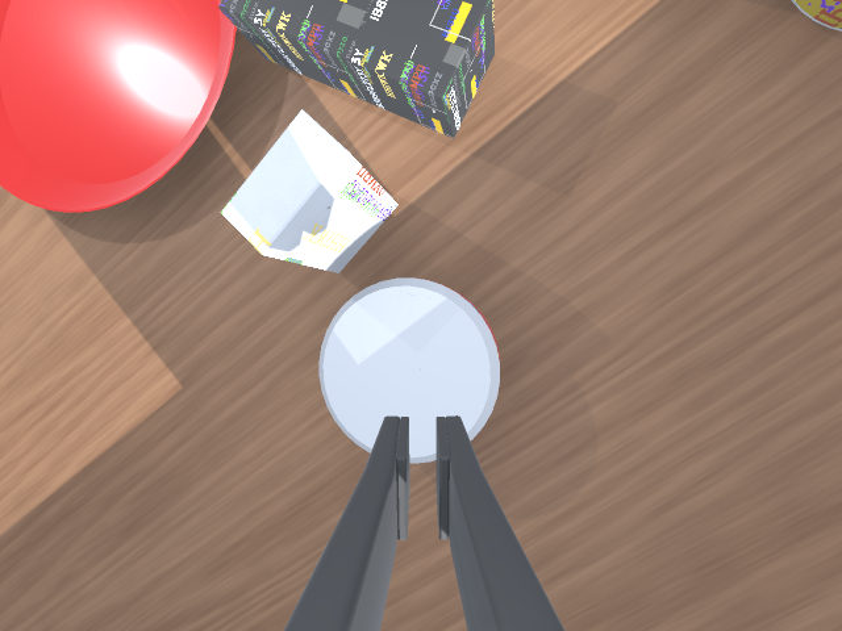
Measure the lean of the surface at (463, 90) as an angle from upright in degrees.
0
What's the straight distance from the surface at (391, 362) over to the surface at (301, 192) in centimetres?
8.0
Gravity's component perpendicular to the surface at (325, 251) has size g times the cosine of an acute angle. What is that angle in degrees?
90
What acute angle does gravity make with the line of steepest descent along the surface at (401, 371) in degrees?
90
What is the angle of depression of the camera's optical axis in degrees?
79
